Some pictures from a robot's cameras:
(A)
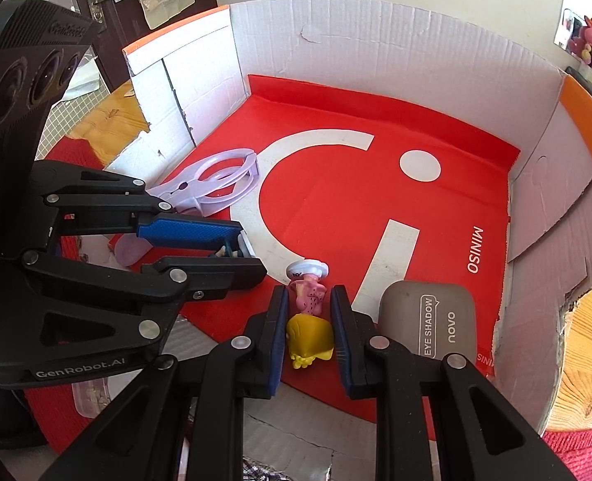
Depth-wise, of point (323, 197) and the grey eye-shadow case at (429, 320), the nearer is the grey eye-shadow case at (429, 320).
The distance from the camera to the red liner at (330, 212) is 16 centimeters.
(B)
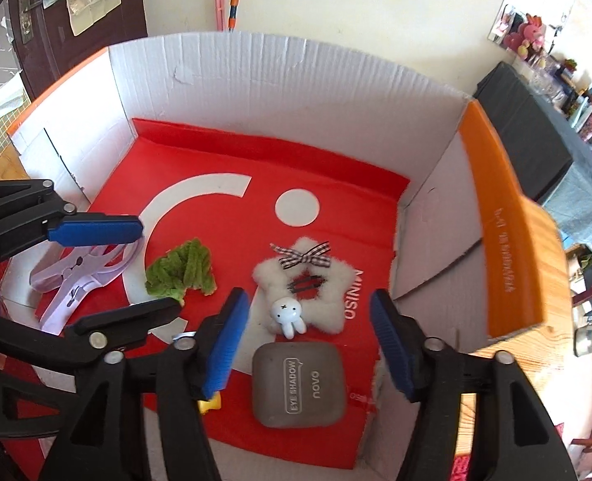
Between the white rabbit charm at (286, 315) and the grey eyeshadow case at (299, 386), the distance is 4 centimeters.
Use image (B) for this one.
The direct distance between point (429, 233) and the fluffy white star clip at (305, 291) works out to 8 centimeters.
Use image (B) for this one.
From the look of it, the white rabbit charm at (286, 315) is 13 centimeters from the camera.
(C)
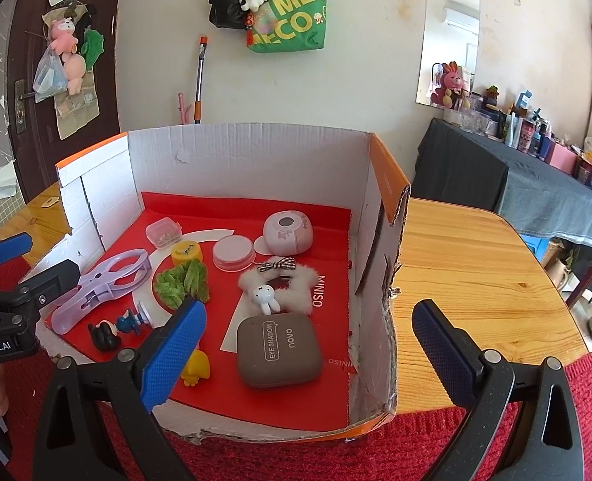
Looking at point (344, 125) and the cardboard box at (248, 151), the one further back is point (344, 125).
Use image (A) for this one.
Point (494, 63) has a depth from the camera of 10 centimeters.
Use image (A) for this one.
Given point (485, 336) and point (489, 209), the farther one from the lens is point (489, 209).
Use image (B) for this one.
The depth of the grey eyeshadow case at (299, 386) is 11 centimeters.
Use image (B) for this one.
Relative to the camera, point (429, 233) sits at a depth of 14 centimeters.
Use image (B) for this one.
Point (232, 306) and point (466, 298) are 9 centimeters apart.
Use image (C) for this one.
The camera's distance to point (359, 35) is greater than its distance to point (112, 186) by 60 centimeters.
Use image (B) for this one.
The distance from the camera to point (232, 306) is 10 centimeters.
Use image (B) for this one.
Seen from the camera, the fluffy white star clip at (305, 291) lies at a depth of 15 centimeters.
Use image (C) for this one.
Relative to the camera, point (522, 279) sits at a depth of 21 centimeters.
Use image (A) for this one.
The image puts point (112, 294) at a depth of 7 centimeters.
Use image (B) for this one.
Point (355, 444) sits 11 centimeters from the camera.
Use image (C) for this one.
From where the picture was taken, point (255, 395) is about 13 centimeters away.
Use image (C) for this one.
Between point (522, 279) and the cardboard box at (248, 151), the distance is 35 centimeters.
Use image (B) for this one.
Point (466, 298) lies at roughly 8 centimeters from the camera.
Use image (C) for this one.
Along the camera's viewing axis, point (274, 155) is 24 centimeters out.
